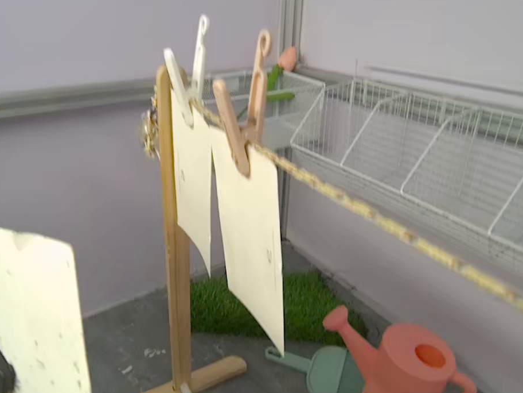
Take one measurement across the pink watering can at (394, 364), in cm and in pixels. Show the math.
Actual size ≈ 12.2 cm
Opposite edges: (364, 386), (437, 335)
Size in the image = √((437 - 364)² + (386 - 335)²) = 89 px
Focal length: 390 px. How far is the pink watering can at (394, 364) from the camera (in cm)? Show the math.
Distance from the camera = focal length × actual size / size in the image = 390 × 12.2 / 89 = 53.5 cm
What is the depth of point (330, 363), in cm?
65.5
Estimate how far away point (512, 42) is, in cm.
49.6
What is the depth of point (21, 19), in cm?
58.8
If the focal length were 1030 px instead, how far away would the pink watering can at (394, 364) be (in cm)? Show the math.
Distance from the camera = focal length × actual size / size in the image = 1030 × 12.2 / 89 = 141.2 cm
